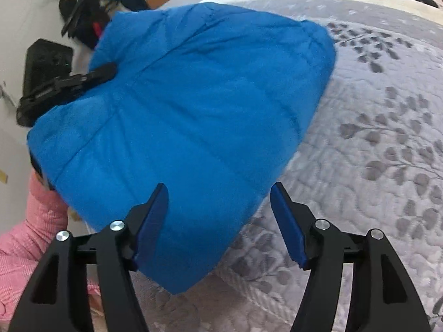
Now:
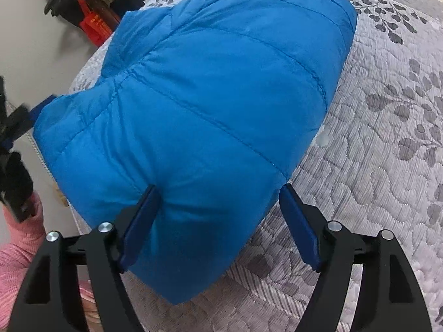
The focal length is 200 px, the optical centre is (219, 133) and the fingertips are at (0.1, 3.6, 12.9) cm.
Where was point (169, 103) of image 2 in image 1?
[167, 126]
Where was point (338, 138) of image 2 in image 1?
[310, 163]
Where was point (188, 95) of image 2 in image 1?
[185, 121]
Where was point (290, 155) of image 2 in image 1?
[266, 179]
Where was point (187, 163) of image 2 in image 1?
[182, 179]
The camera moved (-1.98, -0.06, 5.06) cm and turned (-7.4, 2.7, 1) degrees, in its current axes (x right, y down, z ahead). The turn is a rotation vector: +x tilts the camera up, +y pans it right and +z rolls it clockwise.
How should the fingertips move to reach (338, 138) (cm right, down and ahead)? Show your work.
Match in image 1: (310, 163)
Lens distortion: too large to triangulate
Estimated depth ≈ 17.0 cm
Right of the camera ≈ 11.6 cm
Down from the camera ≈ 0.5 cm
From the fingertips = (right, down, depth) - fingertips = (11.6, 0.5, 17.0) - (0.1, 3.6, 12.9) = (11.5, -3.1, 4.1) cm
Would closing now pinch that exact spot? no
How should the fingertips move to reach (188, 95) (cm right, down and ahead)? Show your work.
Match in image 1: (185, 121)
Lens distortion: too large to triangulate
Estimated depth ≈ 13.2 cm
Right of the camera = (x - centre x) * depth / focal length = (188 - 219) * 13.2 / 200 = -2.0 cm
Down from the camera = (y - centre y) * depth / focal length = (95 - 133) * 13.2 / 200 = -2.5 cm
From the fingertips = (right, down, depth) - fingertips = (-2.0, -2.5, 13.2) - (0.1, 3.6, 12.9) = (-2.1, -6.1, 0.3) cm
Would closing now pinch that exact spot? no
